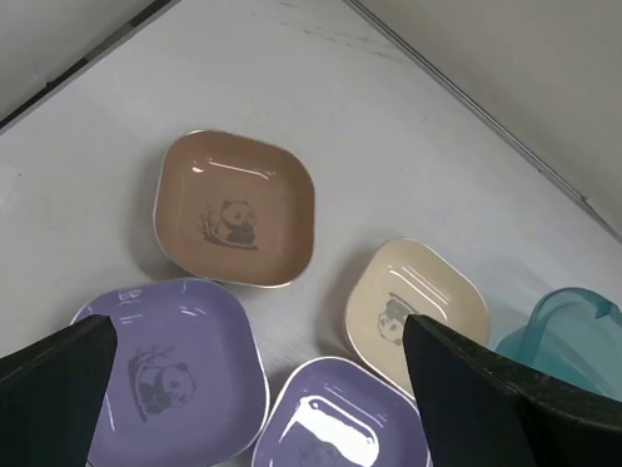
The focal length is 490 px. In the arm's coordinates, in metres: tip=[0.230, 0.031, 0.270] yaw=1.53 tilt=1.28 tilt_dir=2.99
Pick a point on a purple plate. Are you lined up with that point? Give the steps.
Purple plate: pixel (188, 396)
Going straight down, the gripper lands at: (157, 407)
Gap right in the picture ~ 0.024 m
Gap up in the picture ~ 0.009 m
Picture right, in the arm's axes = (cos(yaw), sin(yaw)) = (cos(1.53), sin(1.53)) = (0.041, 0.999)
Picture up, in the arm's axes = (-sin(yaw), cos(yaw)) = (-0.999, 0.041)
Move = gap right * picture right + gap up * picture up = 0.024 * (0.041, 0.999) + 0.009 * (-0.999, 0.041) = (-0.008, 0.024) m
Target = tip + move = (0.230, 0.031) + (-0.008, 0.024) = (0.222, 0.055) m
Distance to move = sqrt((-0.008)**2 + 0.024**2) = 0.025 m
Lined up (within 0.02 m)? 0.025 >= 0.02, so no
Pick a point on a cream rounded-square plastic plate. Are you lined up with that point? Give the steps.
Cream rounded-square plastic plate: pixel (407, 278)
Going straight down, the gripper lands at: (157, 407)
Gap right in the picture ~ 0.244 m
Gap up in the picture ~ 0.135 m
Picture right, in the arm's axes = (cos(yaw), sin(yaw)) = (cos(1.53), sin(1.53)) = (0.041, 0.999)
Picture up, in the arm's axes = (-sin(yaw), cos(yaw)) = (-0.999, 0.041)
Move = gap right * picture right + gap up * picture up = 0.244 * (0.041, 0.999) + 0.135 * (-0.999, 0.041) = (-0.125, 0.249) m
Target = tip + move = (0.230, 0.031) + (-0.125, 0.249) = (0.105, 0.280) m
Distance to move = sqrt((-0.125)**2 + 0.249**2) = 0.279 m
Lined up (within 0.02 m)? 0.279 >= 0.02, so no
